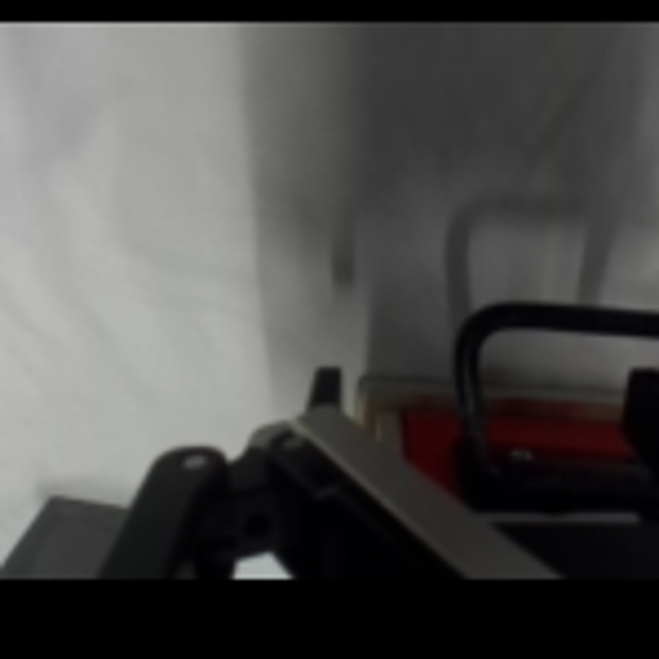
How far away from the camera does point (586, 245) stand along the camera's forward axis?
0.612 ft

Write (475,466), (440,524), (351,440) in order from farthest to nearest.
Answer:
(475,466) → (351,440) → (440,524)

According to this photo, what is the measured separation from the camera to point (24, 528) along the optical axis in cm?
26.6

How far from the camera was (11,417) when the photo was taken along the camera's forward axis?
0.237m

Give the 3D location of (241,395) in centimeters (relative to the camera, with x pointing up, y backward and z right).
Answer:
(-2.7, -22.5, -3.6)

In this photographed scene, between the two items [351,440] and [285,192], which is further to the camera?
[285,192]

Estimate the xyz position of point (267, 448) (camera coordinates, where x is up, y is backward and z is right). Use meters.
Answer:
(-0.024, -0.109, -0.012)

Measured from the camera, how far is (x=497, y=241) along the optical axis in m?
0.188

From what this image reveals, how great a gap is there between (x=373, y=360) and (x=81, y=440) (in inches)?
5.12

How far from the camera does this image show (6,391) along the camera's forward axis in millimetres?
231

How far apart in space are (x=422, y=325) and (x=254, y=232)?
2.83 inches

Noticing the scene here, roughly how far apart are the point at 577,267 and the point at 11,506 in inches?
10.48

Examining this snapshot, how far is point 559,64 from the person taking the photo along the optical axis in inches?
6.31

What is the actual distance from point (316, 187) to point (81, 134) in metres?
0.078

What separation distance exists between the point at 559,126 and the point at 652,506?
0.405 feet

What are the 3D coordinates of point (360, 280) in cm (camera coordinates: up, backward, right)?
(1.8, -19.8, 1.2)

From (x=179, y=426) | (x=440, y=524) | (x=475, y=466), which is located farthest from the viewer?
(x=179, y=426)

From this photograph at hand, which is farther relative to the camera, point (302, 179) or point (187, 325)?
point (187, 325)

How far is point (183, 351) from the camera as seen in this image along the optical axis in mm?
217

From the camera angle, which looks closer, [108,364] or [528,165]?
[528,165]

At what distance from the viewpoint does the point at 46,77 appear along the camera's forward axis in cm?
17.4

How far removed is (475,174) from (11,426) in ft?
0.702

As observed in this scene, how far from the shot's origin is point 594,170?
0.174 metres
